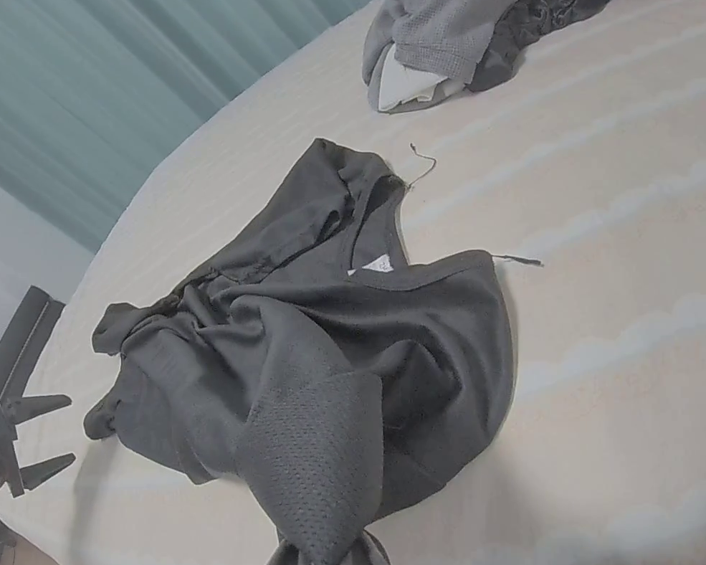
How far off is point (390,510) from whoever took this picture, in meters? It's about 0.154 m away.
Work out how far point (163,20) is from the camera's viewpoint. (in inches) Roughly 51.7 in from the viewpoint.
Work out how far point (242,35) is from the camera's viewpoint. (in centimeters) Roughly 139.6 cm from the viewpoint.
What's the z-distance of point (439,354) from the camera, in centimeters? I'd estimate 18.7 cm.
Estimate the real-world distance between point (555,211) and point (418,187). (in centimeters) They're about 11.6 cm apart.
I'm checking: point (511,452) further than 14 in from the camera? Nope.
